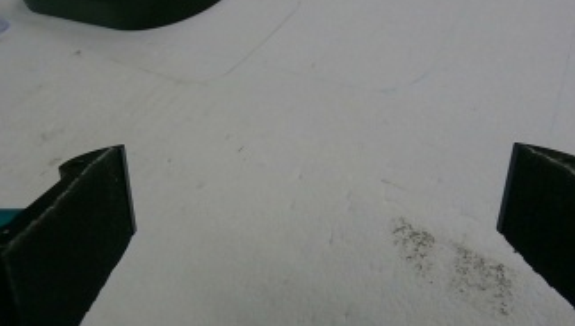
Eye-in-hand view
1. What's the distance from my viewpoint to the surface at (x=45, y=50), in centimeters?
It's roughly 35.7 centimeters from the lens.
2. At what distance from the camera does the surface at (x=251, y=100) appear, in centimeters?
Roughly 25.7 centimeters.
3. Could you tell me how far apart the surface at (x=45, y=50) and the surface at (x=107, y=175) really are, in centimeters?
~35.6 centimeters
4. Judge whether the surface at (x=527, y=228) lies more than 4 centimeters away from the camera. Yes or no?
Yes.
